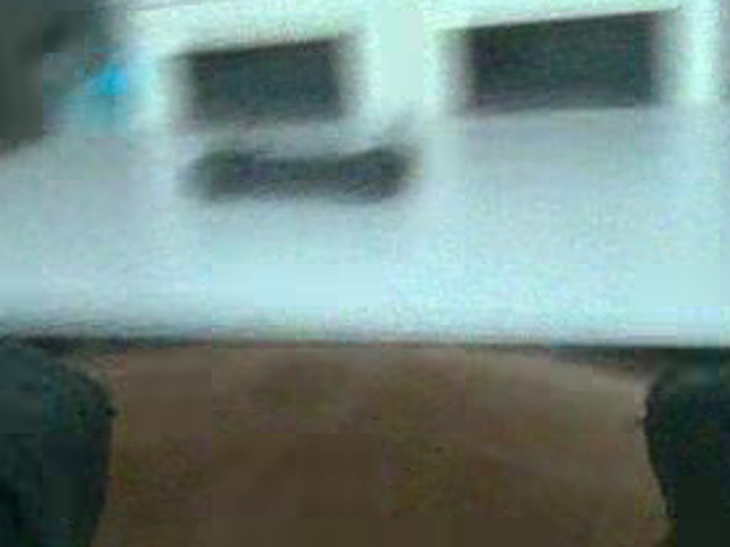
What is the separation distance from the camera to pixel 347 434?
49.9cm

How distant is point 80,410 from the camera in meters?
0.091

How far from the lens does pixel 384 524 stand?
46.5 cm

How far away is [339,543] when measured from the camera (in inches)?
18.41

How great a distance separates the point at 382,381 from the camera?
527 millimetres

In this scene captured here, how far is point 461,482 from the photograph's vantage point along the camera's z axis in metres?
0.465

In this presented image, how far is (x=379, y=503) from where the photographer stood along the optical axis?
0.471 metres

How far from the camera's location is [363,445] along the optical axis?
0.493 m
